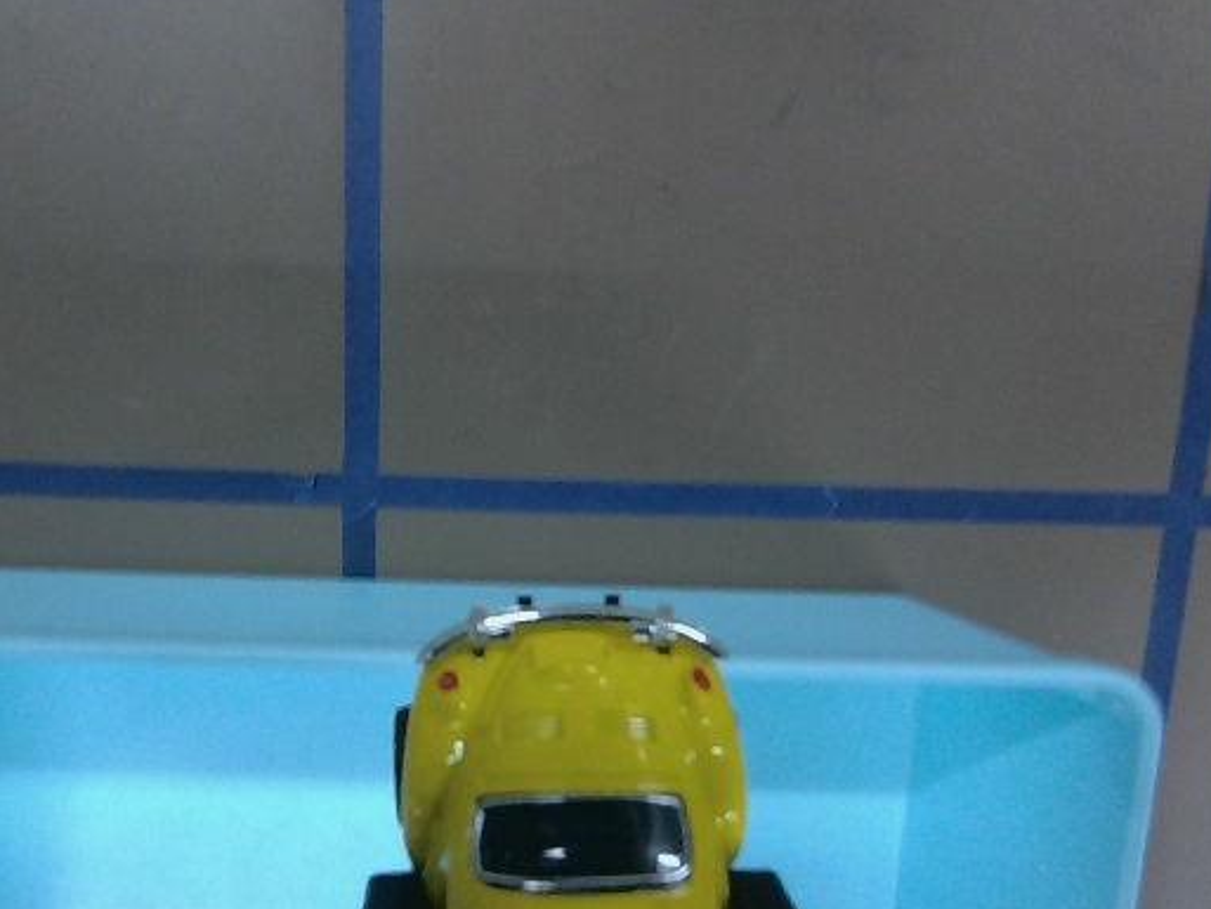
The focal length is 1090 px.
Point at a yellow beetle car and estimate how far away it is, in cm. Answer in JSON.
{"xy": [572, 806], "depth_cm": 13.7}
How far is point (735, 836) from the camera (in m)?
0.148
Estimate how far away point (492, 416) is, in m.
0.314
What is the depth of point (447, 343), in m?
0.310
